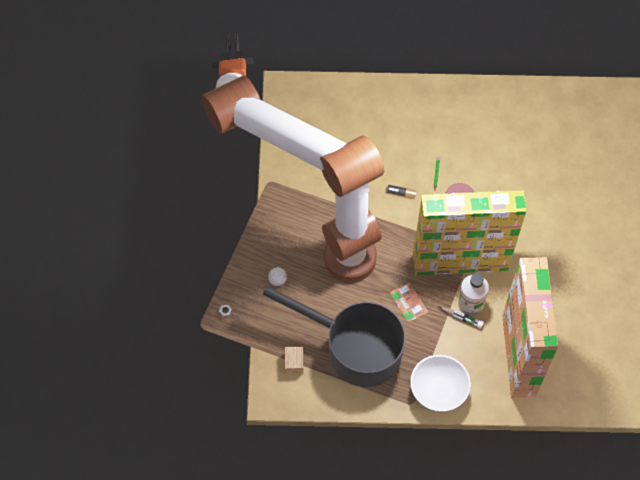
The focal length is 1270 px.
Of pixel (34,221) and the ball near (277,276), which is a longer way from the camera? Tell me briefly.
That would be pixel (34,221).
Give the depth of the marker near (463,317) relative to the camera. Use centimeters. Tell me briefly.
About 291 centimeters from the camera.
So how far away from us is the box near (529,327) in this picture (centimeters)? Tell me briefly.
Approximately 259 centimeters.
